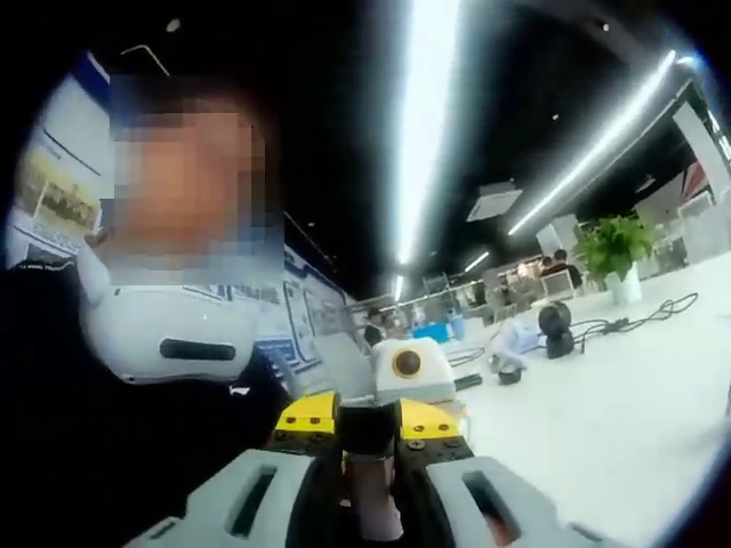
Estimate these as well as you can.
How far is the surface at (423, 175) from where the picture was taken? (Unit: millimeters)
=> 2517mm
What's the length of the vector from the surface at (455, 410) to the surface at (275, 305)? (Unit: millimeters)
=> 2580mm
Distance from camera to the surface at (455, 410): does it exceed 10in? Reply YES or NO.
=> NO
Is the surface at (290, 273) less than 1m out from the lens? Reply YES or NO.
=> NO
